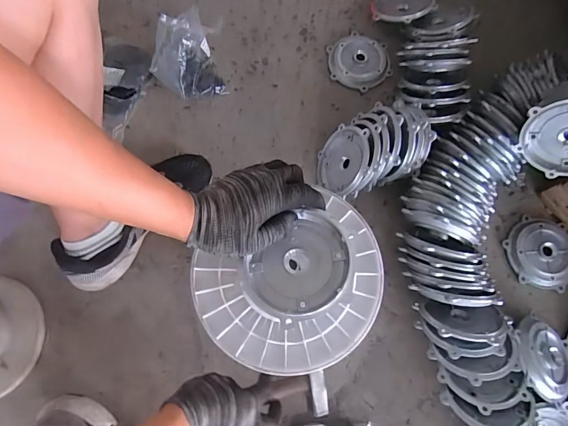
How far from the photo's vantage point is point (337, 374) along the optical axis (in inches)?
24.25

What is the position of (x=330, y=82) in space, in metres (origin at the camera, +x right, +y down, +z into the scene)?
(0.096, -0.271, 0.768)

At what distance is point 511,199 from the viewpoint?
0.713 metres

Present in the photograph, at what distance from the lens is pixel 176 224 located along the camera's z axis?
362mm

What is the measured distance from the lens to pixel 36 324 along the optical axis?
621 millimetres

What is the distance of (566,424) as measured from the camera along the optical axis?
0.581m

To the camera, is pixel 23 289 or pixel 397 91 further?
pixel 397 91

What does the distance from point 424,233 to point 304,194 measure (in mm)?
321

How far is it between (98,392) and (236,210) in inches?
17.41

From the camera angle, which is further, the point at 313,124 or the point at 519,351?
the point at 313,124

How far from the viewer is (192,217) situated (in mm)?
366

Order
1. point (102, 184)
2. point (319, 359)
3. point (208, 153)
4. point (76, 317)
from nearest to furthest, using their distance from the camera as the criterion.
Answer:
point (102, 184) < point (319, 359) < point (76, 317) < point (208, 153)

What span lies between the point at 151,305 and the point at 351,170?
1.376ft

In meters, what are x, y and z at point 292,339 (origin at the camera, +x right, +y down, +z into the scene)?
(0.010, 0.140, 0.410)

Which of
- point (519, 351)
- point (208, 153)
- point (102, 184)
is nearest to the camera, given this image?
point (102, 184)

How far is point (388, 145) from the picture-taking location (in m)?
0.605

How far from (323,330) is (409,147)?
33.8 centimetres

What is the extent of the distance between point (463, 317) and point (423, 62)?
0.460 meters

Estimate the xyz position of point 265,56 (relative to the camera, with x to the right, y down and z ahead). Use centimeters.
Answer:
(-4.0, -33.3, 78.4)

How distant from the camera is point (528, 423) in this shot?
0.534 m

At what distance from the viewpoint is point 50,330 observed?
0.622 metres

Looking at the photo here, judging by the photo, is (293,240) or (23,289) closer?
(293,240)

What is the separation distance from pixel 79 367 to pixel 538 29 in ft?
3.970
